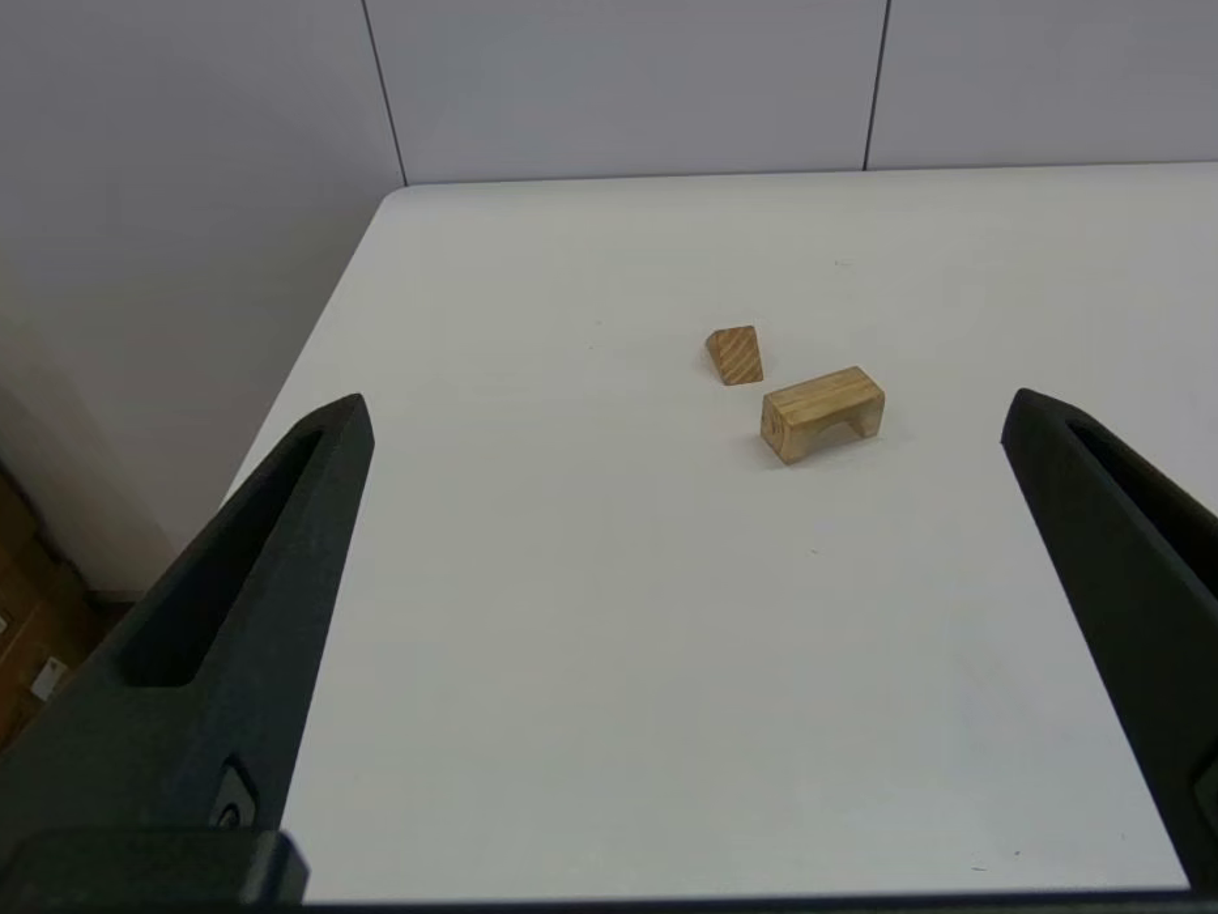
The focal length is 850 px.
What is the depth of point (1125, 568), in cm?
9.5
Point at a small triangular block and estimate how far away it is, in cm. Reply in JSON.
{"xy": [735, 356], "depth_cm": 51.2}
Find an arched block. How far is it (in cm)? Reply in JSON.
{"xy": [822, 412], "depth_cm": 44.6}
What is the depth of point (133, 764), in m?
0.07
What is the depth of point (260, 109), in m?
0.71
